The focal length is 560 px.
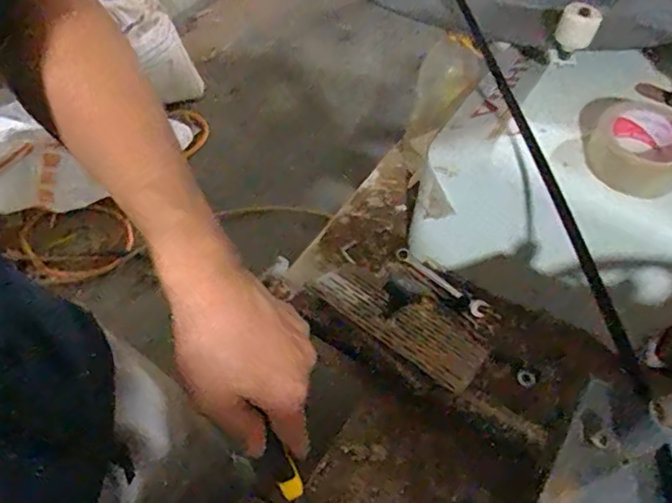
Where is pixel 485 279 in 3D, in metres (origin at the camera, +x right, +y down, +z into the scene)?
(0.217, 0.041, 0.801)

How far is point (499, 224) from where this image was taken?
738 mm

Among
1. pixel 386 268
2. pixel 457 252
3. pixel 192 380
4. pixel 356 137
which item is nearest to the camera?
pixel 192 380

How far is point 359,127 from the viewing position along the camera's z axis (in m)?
2.159

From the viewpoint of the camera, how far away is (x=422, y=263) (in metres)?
0.871

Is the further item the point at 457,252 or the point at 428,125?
the point at 428,125

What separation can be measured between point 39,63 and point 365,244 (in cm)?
64.1

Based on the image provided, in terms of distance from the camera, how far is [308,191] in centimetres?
217.9

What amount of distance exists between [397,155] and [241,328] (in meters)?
0.726

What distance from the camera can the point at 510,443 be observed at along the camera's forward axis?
0.641 metres

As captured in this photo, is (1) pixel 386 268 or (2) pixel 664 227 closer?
(2) pixel 664 227

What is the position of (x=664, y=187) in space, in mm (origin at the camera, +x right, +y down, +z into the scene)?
(351, -69, 589)

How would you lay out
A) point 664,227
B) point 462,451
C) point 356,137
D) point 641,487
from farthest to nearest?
point 356,137, point 462,451, point 664,227, point 641,487

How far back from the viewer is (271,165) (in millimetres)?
2253

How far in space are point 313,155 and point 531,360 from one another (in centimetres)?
152.6

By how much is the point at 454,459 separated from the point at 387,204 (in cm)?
45.0

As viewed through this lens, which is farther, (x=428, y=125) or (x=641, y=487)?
(x=428, y=125)

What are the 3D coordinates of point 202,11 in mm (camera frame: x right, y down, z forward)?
(-630, -1133, 2650)

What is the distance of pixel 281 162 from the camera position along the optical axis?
2256 mm

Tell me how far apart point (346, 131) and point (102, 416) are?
1.809 metres

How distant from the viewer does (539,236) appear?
696 mm

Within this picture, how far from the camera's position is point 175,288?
0.325m

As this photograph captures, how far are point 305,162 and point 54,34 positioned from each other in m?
1.866
